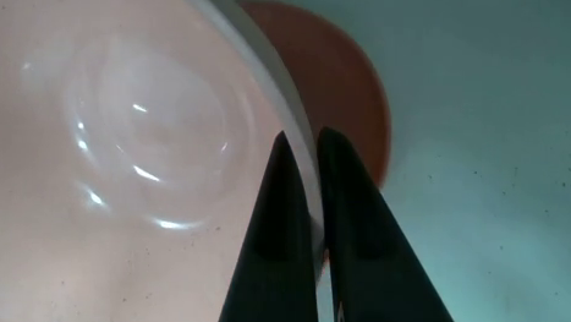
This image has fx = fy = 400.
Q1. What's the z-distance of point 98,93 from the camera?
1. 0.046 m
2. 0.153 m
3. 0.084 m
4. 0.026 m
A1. 2. 0.153 m

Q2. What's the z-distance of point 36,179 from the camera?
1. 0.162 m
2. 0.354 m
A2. 1. 0.162 m

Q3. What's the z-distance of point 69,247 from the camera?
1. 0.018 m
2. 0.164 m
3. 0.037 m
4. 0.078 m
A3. 2. 0.164 m

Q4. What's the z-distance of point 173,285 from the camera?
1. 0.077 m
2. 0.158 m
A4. 2. 0.158 m

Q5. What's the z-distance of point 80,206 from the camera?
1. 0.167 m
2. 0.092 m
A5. 1. 0.167 m

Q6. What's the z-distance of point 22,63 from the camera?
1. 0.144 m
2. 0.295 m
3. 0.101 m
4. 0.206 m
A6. 1. 0.144 m

